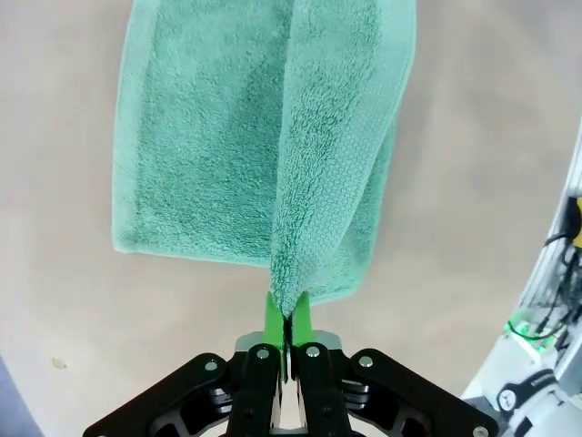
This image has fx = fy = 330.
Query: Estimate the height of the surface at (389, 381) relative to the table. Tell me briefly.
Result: Its height is 15.9cm.
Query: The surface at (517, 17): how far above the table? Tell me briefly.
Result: It's 0.0cm up.
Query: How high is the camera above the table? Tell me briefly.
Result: The camera is at 22.0cm.
